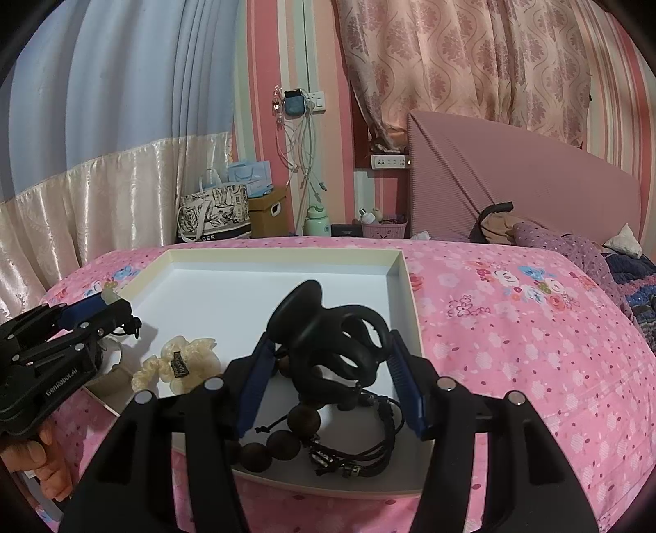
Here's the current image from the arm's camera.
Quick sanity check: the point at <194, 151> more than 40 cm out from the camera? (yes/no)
yes
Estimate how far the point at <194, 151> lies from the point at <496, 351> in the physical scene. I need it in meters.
0.988 m
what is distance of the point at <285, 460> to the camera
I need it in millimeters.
117 mm
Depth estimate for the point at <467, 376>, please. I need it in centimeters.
15.5 cm
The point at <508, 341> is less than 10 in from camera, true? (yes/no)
yes
